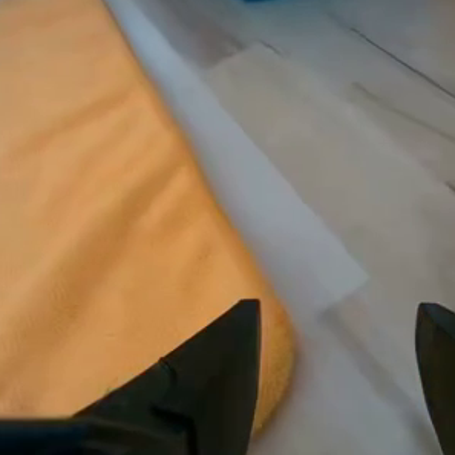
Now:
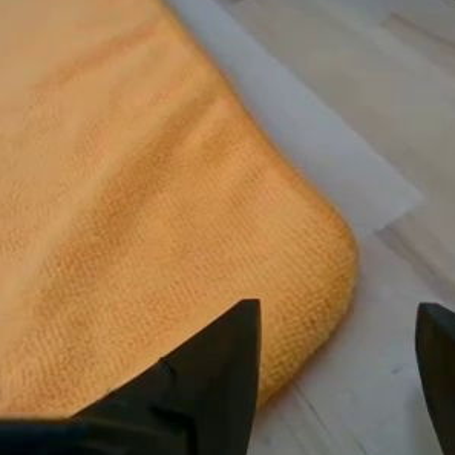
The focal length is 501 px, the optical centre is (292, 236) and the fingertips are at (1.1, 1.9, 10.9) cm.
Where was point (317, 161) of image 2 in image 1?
[270, 237]
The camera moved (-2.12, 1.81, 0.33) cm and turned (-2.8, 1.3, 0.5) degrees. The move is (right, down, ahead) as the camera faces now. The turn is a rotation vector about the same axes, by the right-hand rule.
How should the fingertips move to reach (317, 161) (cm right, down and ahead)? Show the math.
Match in image 1: (270, 237)
Lens distortion: small
With the camera's turn undone = (270, 237) rotated by (2.8, -1.3, -0.5) degrees = (258, 213)
Shift in x = 258 - 317 = -59 px
Pixels from centre = 258 - 292 = -34 px
Depth = (focal length * move right - pixels from centre * move ahead) / shift = (501 * (-2.12) - (-34) * 0.33) / (-59) = (-1062.12 - (-11.22)) / (-59) = -1050.9 / (-59) = 17.8 cm
Right of the camera = (x - centre x) * depth / focal length = (317 - 292) * 17.8 / 501 = 0.9 cm
Down from the camera = (y - centre y) * depth / focal length = (161 - 236) * 17.8 / 501 = -2.7 cm
From the fingertips = (right, down, depth) - fingertips = (0.9, -2.7, 17.8) - (1.1, 1.9, 10.9) = (-0.2, -4.6, 6.9) cm
If I closed now, would that point be between the fingertips? no
